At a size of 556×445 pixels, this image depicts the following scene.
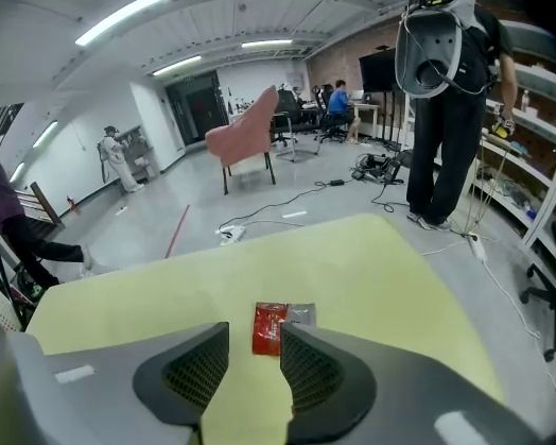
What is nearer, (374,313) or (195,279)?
(374,313)

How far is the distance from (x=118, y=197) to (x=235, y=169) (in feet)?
9.453

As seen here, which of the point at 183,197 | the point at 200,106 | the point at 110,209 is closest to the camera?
the point at 183,197

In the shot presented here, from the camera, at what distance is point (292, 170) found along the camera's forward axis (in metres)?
1.843

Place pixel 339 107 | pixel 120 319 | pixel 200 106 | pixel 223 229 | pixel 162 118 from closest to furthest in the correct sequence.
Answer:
pixel 120 319, pixel 223 229, pixel 339 107, pixel 162 118, pixel 200 106

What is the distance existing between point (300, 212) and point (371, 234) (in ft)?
2.818

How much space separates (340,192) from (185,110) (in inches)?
256.84

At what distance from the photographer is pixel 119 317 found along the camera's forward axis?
0.152 meters

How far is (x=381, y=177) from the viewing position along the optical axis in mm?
1400

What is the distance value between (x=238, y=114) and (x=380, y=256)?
3.029m

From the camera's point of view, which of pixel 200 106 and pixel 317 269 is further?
pixel 200 106

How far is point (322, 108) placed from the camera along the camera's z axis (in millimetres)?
3065

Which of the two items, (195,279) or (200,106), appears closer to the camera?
(195,279)

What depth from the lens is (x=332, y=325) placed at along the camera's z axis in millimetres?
150

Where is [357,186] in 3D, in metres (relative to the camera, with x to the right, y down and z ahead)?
(0.697, -0.325, 1.380)

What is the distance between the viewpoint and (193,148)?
511.2cm

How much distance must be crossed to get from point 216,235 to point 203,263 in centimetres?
82.7

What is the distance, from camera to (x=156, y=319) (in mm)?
157

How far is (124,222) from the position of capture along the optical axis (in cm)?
146.2

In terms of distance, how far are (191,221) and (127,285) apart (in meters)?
1.101

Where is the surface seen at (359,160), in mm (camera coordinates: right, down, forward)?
(1040, -795, 1962)

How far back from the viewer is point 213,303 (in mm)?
179

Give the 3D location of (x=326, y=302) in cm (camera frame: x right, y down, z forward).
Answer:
(5.9, 9.1, 17.3)
